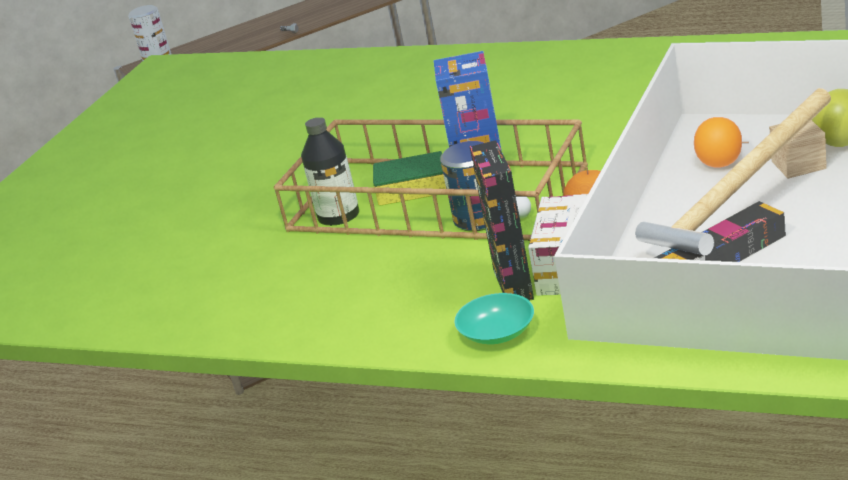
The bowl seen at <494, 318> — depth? 1.70 m
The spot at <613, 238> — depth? 1.78 m
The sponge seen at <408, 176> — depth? 2.01 m
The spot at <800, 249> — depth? 1.71 m
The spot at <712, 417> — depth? 2.89 m
